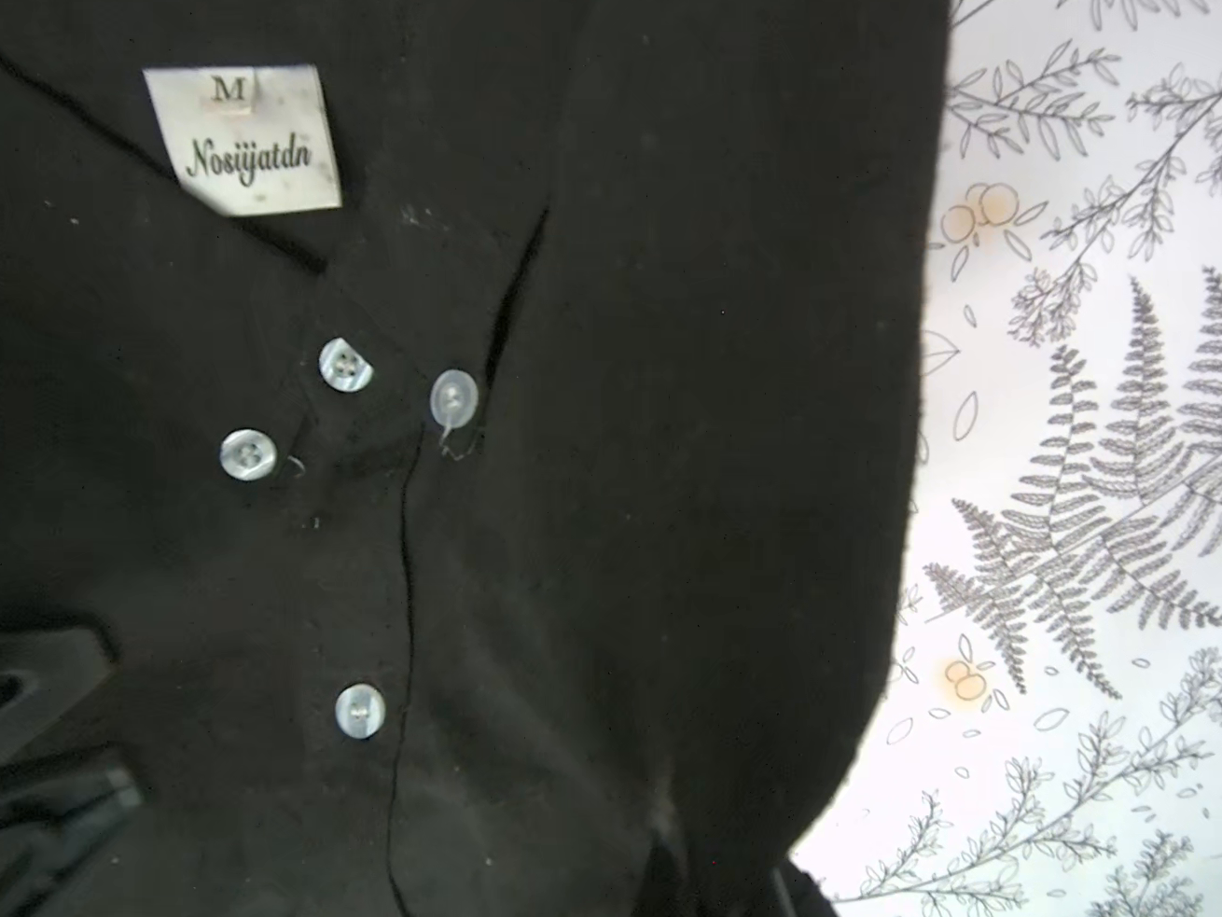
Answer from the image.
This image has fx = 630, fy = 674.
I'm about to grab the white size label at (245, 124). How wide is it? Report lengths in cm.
3.5
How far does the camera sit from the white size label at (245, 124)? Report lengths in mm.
129
